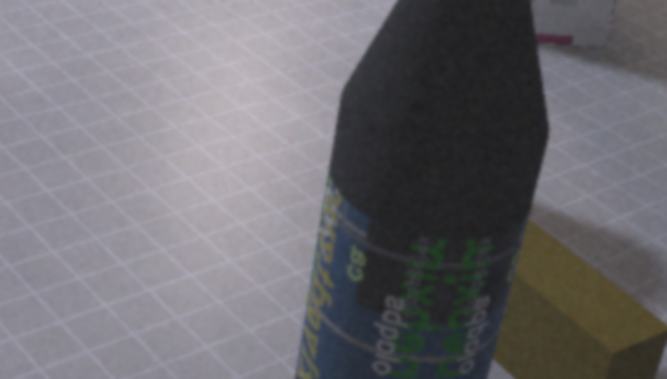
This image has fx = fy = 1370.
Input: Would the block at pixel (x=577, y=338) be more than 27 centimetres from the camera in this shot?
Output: Yep.
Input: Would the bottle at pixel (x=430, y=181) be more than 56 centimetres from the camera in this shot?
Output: Nope.
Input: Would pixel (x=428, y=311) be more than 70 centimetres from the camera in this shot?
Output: Nope.
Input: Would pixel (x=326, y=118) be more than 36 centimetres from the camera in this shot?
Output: Yep.
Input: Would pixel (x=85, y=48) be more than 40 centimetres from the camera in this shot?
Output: Yep.
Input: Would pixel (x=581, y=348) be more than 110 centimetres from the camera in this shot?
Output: Nope.
